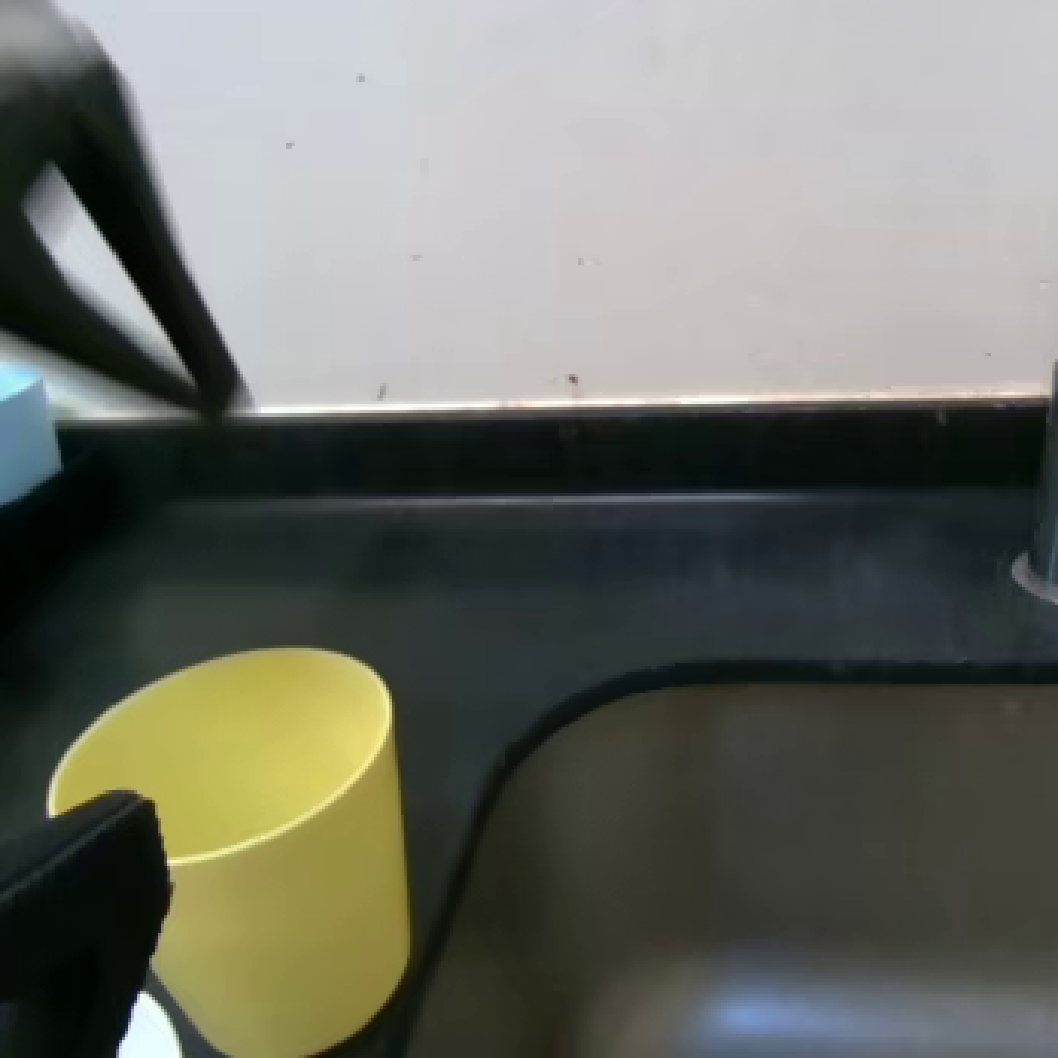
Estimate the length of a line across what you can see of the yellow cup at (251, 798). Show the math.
Physical span ≈ 9.9 cm
Endpoints: (170, 676), (385, 1000)
Span in pixels = √((385 - 170)² + (1000 - 676)²) = 389 px
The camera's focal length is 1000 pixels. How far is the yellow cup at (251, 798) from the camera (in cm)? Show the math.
Distance from the camera = focal length × physical span / span in pixels = 1000 × 9.9 / 389 = 25.4 cm
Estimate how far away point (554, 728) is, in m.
0.360
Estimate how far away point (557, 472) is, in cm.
51.3
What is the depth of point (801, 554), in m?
0.452
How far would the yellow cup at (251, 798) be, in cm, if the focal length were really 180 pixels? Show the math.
Distance from the camera = focal length × physical span / span in pixels = 180 × 9.9 / 389 = 4.6 cm
